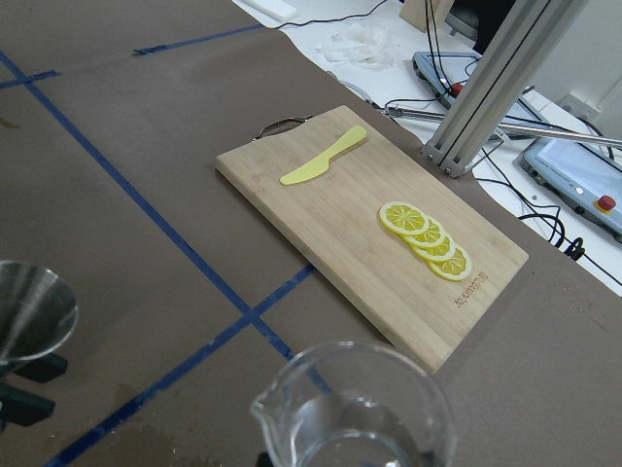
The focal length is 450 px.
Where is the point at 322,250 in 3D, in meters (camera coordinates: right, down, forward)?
(0.011, 0.020, 0.475)

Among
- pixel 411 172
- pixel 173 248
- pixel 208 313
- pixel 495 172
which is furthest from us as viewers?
pixel 495 172

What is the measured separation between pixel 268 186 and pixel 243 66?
0.877ft

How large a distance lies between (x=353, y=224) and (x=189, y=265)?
187 millimetres

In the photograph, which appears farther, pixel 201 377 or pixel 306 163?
pixel 306 163

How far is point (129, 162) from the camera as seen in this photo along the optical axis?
0.499 meters

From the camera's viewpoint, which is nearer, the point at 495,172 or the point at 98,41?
the point at 98,41

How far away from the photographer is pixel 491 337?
1.597 ft

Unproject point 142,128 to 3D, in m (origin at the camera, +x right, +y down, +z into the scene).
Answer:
(-0.204, -0.124, 0.539)

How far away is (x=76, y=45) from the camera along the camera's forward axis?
1.981 feet

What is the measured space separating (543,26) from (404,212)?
249mm

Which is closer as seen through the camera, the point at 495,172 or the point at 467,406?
the point at 467,406

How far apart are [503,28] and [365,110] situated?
231 mm

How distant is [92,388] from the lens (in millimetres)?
345

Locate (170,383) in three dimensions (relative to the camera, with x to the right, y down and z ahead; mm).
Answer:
(-115, 123, 364)

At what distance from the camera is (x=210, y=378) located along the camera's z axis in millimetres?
375

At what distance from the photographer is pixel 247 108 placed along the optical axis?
621 mm

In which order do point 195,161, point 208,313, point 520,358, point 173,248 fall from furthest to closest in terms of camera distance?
point 195,161, point 520,358, point 173,248, point 208,313

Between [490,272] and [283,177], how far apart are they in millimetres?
266

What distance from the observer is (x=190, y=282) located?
1.398 ft

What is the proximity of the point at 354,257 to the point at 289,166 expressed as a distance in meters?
0.142

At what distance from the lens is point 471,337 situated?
18.86 inches

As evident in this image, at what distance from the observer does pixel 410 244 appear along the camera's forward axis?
509 mm
